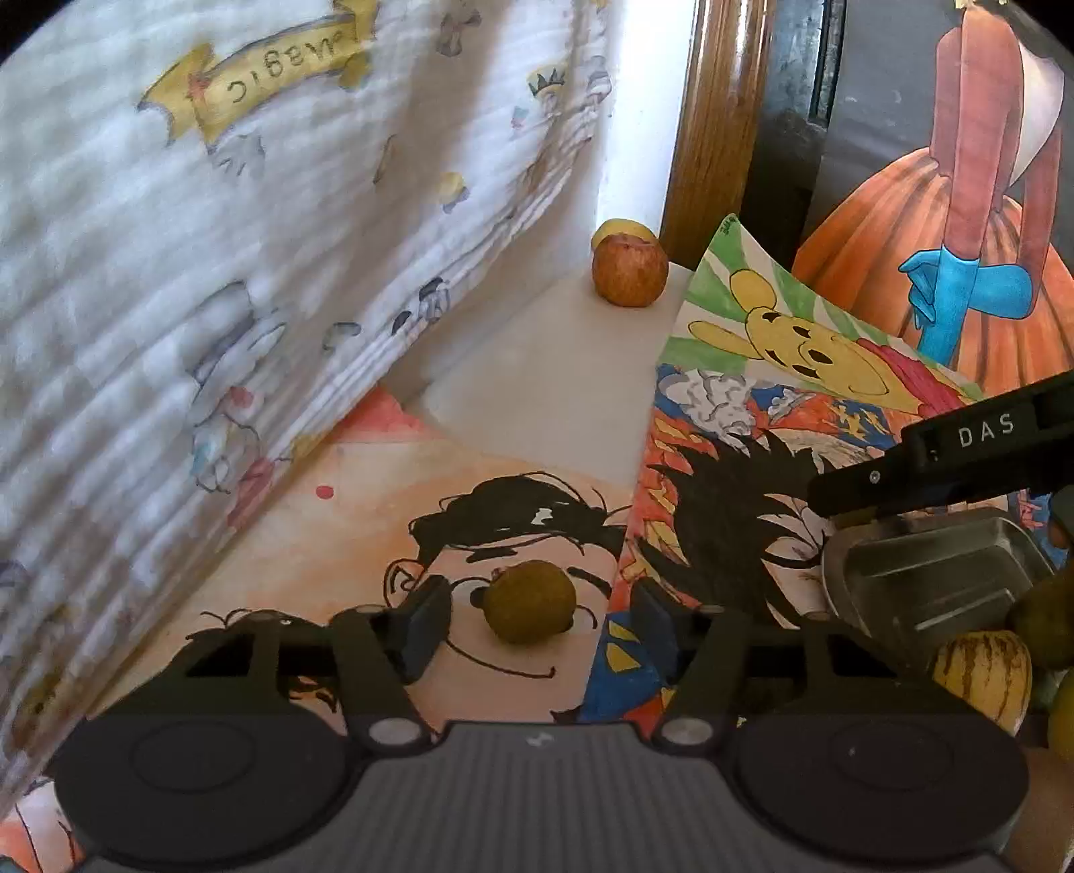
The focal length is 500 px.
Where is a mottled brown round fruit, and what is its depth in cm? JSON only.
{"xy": [531, 602], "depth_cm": 14.9}
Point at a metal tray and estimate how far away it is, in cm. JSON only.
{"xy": [923, 580], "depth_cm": 18.7}
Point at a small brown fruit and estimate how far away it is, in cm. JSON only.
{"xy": [628, 264], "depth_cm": 36.7}
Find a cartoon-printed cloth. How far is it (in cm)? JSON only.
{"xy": [243, 198], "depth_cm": 8.7}
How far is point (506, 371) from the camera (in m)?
0.288
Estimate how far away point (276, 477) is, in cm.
15.0
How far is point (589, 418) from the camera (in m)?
0.265
